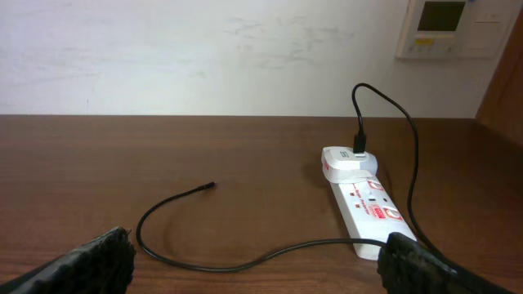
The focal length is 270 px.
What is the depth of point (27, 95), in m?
0.59
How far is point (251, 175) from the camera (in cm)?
42.4
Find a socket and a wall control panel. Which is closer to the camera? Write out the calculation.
Socket: at (364, 196), depth ≈ 33.9 cm
Wall control panel: at (449, 29), depth ≈ 54.3 cm
Depths: 33.9 < 54.3
Closer to the camera: socket
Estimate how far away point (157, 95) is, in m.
0.60
